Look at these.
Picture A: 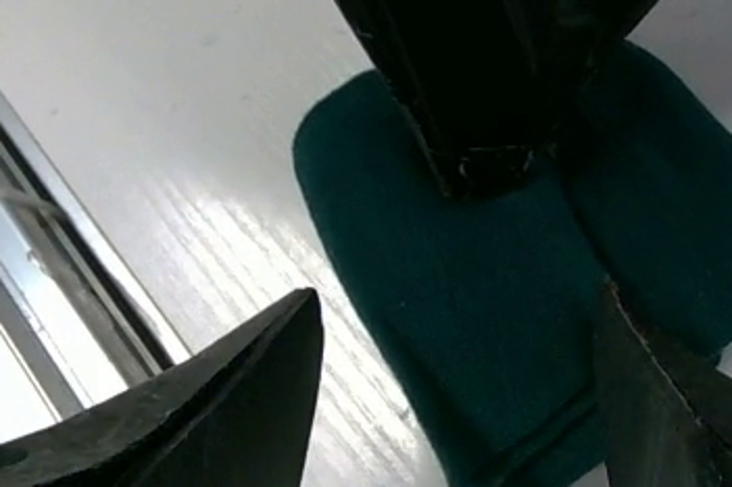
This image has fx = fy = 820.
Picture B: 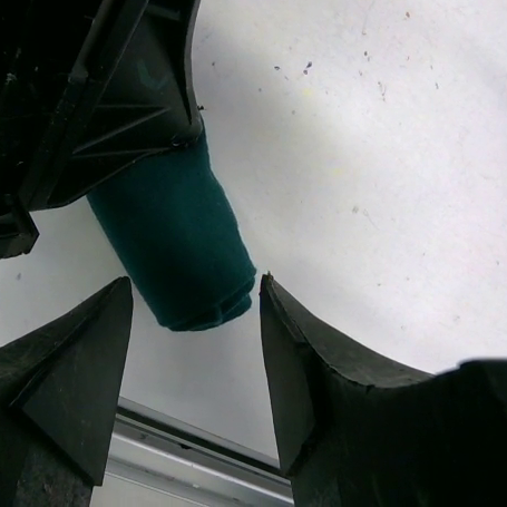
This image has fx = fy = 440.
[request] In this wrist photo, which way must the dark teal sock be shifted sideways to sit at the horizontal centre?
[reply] right
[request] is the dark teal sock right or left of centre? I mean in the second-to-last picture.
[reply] right
